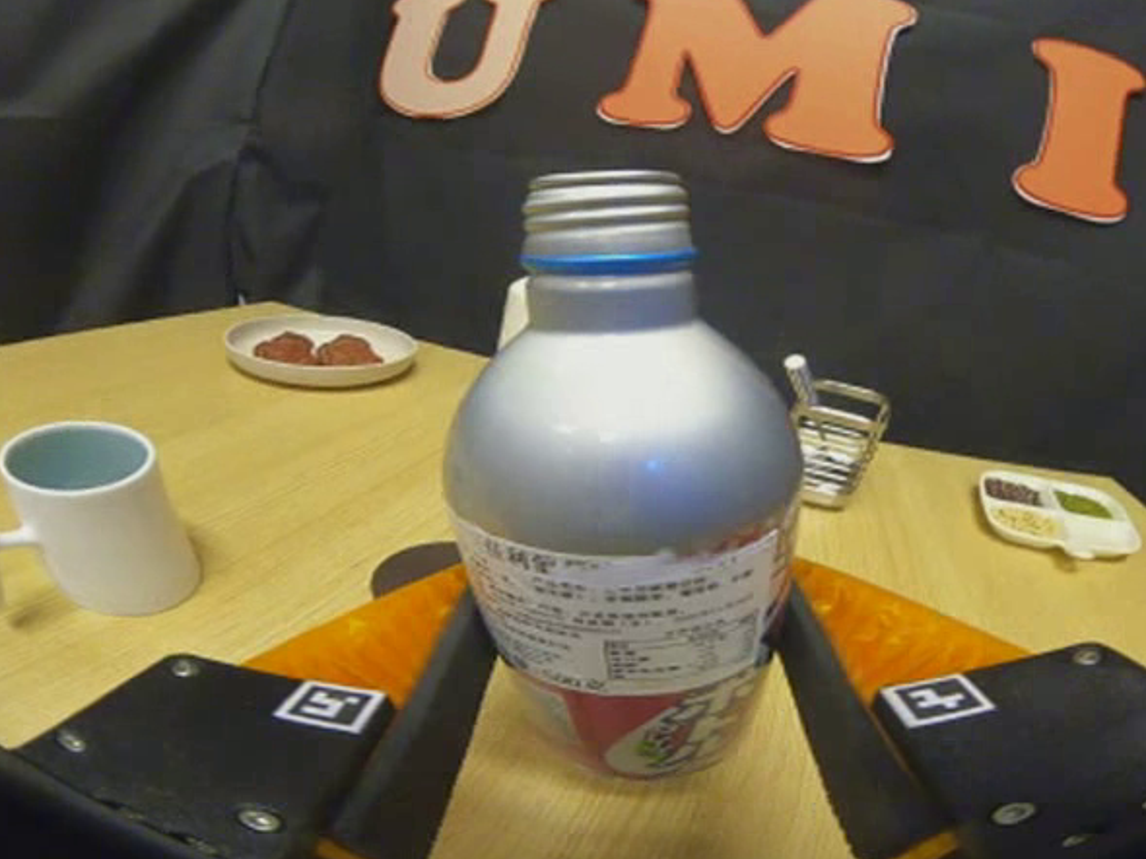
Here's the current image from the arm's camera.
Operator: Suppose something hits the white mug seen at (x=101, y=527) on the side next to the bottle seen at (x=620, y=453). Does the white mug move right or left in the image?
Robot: Left
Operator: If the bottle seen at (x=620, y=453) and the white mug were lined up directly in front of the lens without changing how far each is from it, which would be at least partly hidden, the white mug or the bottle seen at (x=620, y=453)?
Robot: The white mug
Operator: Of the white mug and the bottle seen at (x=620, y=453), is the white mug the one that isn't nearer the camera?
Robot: Yes
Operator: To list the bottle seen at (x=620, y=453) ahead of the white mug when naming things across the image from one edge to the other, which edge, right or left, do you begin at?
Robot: Right
